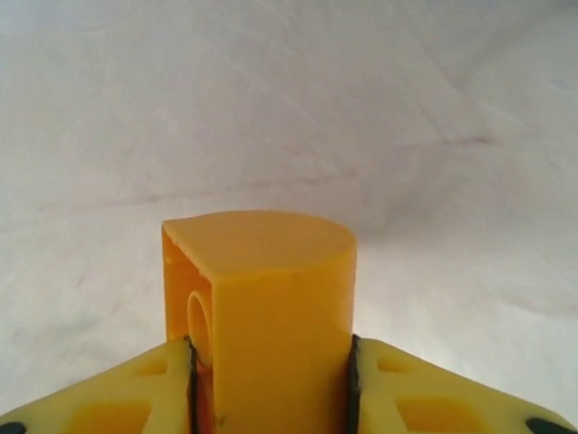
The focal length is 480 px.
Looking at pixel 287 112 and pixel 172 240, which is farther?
pixel 287 112

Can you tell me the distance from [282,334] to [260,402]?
11 mm

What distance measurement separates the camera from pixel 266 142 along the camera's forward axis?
0.452 feet

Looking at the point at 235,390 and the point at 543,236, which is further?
the point at 543,236

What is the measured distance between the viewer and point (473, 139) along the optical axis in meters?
0.131

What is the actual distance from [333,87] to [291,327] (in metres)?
0.081

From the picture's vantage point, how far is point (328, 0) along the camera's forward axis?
5.05 inches

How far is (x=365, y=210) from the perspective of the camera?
0.138 meters

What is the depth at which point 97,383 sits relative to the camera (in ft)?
0.243

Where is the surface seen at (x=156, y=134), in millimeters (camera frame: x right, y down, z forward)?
(-40, -25, 141)

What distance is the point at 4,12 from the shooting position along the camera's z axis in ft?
0.458

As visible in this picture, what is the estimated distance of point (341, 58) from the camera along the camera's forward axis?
0.429 feet

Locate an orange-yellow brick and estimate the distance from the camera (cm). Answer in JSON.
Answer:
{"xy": [260, 297], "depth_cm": 6.9}

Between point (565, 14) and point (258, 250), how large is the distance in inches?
4.10

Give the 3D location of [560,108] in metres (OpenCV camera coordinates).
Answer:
(0.071, -0.028, 0.127)

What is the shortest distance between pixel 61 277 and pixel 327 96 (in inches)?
4.03

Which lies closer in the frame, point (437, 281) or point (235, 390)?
point (235, 390)

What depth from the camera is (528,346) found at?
0.140 metres
